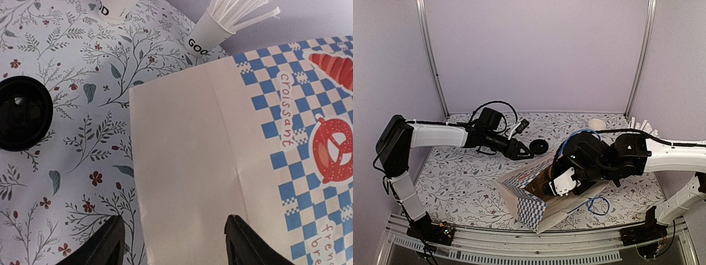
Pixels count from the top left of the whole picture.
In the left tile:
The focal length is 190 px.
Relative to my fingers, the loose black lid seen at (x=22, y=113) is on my left.
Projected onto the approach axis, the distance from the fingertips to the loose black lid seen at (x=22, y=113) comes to 10.0 centimetres.
